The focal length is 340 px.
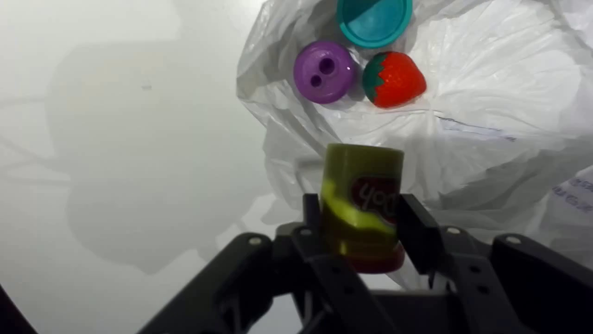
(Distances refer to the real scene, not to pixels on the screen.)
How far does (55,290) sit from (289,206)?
357mm

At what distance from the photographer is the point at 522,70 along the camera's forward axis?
27.2 cm

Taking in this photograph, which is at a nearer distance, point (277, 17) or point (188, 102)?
point (277, 17)

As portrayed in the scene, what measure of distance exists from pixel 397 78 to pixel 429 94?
5.1cm

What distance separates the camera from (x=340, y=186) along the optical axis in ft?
0.54

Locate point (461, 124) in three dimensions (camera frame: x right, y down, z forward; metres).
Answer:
(0.140, -0.038, 0.290)

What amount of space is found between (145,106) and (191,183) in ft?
0.29

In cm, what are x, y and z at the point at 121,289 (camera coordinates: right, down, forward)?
(-22.5, 15.4, 43.3)

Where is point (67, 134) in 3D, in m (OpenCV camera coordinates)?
(-0.251, -0.038, 0.371)

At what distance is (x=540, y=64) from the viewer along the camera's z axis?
268 millimetres

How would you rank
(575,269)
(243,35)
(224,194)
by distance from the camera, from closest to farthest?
(575,269), (243,35), (224,194)

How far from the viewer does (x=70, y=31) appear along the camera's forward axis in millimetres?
334

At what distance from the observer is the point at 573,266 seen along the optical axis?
4.14 inches

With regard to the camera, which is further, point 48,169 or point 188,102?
point 48,169

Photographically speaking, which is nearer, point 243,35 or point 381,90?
point 381,90

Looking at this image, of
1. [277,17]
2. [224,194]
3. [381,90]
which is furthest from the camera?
[224,194]

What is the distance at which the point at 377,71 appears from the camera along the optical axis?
25.4 centimetres

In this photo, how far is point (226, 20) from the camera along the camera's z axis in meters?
0.30

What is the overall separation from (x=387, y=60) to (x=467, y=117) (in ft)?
0.30

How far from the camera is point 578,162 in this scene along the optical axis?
27.4cm

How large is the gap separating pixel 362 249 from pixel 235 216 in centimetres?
22.7

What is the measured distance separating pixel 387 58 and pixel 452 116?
0.273 feet

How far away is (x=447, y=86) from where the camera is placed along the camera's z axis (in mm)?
284
